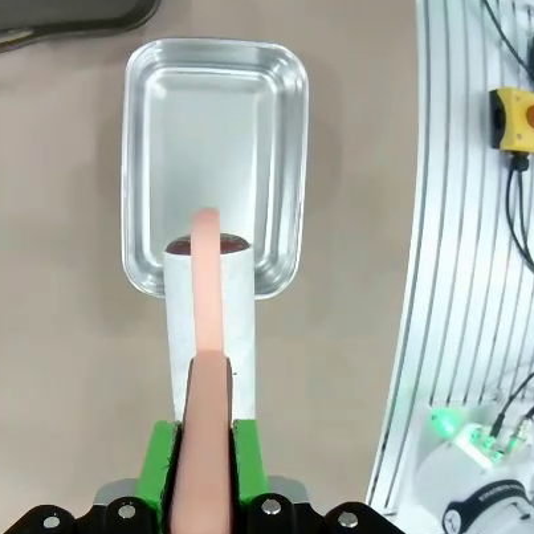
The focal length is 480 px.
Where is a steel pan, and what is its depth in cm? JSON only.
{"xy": [211, 142], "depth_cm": 33.1}
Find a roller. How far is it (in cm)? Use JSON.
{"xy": [206, 320], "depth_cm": 18.8}
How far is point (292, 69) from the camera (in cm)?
30.3
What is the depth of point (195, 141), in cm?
33.3
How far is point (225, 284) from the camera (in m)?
0.20
